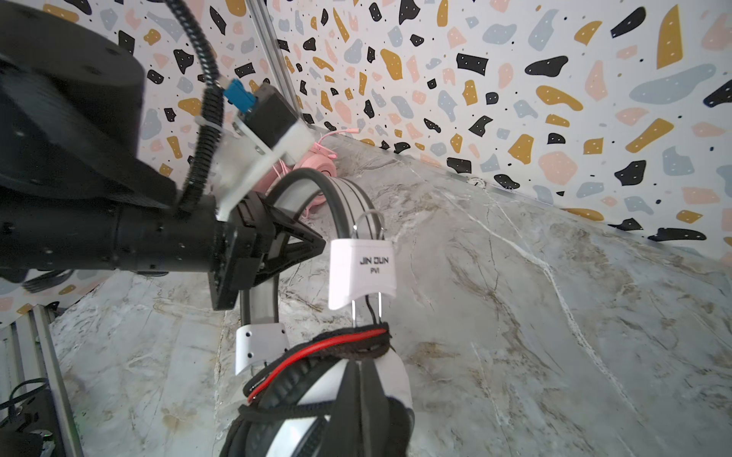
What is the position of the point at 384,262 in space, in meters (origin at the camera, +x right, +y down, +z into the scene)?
(0.014, 0.021, 0.151)

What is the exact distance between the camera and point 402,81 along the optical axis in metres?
0.531

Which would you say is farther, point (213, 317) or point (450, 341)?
point (213, 317)

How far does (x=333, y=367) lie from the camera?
0.130 m

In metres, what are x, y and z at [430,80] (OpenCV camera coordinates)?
(0.135, -0.262, 0.493)

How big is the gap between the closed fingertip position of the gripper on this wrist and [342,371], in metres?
0.039

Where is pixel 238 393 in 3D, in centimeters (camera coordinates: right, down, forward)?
(-17.3, 22.2, 36.5)

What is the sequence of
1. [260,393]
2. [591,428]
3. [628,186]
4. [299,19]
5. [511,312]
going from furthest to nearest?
[299,19] → [628,186] → [511,312] → [591,428] → [260,393]

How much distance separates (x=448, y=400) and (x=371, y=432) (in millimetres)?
321

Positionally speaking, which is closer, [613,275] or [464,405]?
[464,405]

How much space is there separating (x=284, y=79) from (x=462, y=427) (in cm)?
82.6

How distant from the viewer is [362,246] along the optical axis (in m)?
0.142

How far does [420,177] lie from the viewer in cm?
57.2

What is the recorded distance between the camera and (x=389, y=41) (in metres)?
0.495

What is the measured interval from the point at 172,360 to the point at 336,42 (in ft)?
2.140

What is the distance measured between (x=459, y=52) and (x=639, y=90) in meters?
0.243

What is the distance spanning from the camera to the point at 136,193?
143 mm

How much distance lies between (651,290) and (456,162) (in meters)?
0.359

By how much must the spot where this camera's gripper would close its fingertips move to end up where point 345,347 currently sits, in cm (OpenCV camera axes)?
(-0.7, 1.0, 4.2)

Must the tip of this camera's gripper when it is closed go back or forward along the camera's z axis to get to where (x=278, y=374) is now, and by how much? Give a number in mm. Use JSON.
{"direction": "forward", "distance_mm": 43}

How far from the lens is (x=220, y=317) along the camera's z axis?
1.451ft

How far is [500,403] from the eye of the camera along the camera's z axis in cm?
31.0

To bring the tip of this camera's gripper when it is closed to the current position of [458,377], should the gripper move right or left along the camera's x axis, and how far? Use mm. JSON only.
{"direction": "right", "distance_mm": 129}

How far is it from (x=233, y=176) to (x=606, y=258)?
52.1 centimetres

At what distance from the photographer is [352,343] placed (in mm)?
138

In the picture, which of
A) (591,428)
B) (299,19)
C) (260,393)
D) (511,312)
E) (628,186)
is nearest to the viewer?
(260,393)

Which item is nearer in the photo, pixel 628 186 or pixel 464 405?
pixel 464 405
